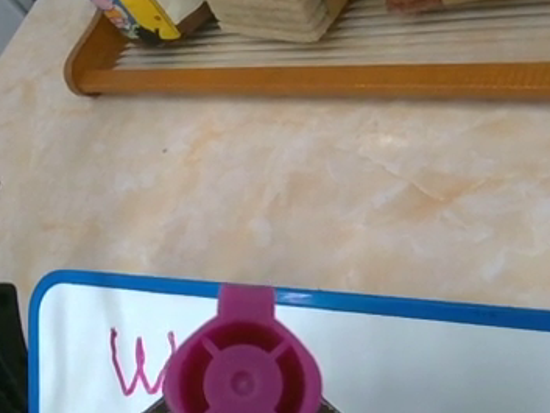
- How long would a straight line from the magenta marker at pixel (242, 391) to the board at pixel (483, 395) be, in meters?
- Around 0.124m.
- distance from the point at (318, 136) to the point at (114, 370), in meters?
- That's roughly 0.252m.
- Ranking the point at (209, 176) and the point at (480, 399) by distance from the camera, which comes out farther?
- The point at (209, 176) is the more distant one.
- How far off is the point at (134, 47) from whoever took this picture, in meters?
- Roughly 0.591m.
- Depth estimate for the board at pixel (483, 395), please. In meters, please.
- 0.169m from the camera.
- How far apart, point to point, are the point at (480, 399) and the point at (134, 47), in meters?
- It's about 0.506m.
